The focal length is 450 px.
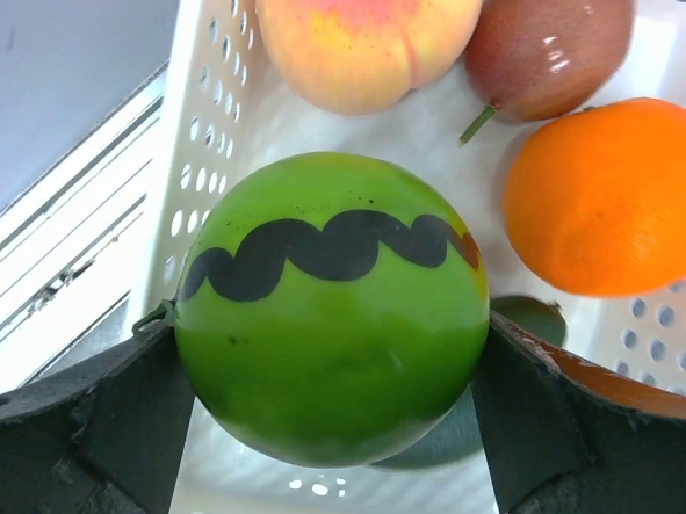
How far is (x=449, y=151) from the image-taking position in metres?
0.220

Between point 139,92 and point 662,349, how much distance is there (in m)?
0.275

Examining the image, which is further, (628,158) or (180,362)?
(628,158)

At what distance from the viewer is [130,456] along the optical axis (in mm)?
94

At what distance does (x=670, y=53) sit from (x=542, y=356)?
0.204m

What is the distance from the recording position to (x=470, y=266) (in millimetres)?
105

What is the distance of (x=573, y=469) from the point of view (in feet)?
0.261

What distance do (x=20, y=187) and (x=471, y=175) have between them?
221 mm

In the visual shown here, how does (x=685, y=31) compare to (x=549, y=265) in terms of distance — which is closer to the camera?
(x=549, y=265)

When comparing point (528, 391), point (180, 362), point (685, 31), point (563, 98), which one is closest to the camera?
point (528, 391)

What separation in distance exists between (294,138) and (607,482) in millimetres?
185

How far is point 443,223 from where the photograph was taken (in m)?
0.103

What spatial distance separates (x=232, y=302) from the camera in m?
0.091

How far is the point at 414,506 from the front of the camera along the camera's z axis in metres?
0.228

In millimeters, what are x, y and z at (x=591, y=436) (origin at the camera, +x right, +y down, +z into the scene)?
(41, 30, 74)

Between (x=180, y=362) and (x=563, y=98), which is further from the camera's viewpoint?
(x=563, y=98)

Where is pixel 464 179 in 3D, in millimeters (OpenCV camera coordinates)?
(59, -38, 221)

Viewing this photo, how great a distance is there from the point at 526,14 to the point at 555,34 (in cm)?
1.3

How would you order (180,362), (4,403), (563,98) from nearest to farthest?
(4,403) < (180,362) < (563,98)

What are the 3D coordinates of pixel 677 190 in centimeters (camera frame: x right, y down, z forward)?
(11.3, -2.2, 15.2)

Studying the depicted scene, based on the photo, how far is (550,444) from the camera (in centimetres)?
8.8

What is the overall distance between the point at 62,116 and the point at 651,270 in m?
0.257

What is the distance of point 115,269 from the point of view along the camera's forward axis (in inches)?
8.64
